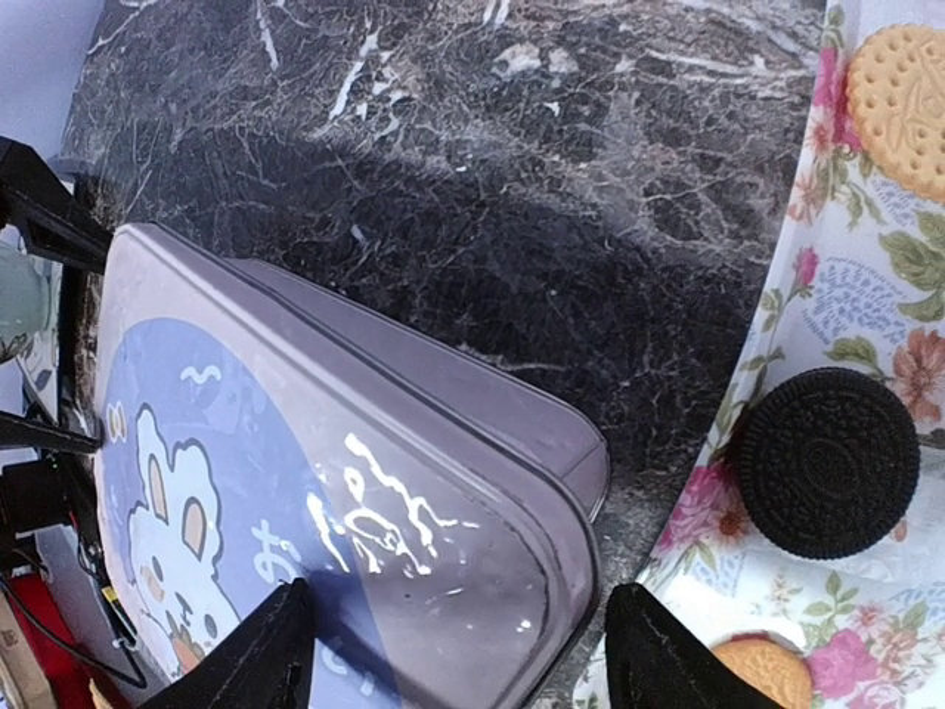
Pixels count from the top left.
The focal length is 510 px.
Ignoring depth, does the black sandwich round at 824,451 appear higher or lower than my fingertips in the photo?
Higher.
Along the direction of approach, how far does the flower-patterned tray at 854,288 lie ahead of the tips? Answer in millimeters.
Roughly 34 millimeters.
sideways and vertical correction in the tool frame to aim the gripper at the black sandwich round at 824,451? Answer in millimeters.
83 millimeters right, 28 millimeters up.
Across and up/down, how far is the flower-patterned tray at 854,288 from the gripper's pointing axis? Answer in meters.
0.097 meters right, 0.060 meters up.
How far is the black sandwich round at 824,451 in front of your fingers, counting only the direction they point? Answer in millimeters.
Roughly 13 millimeters.
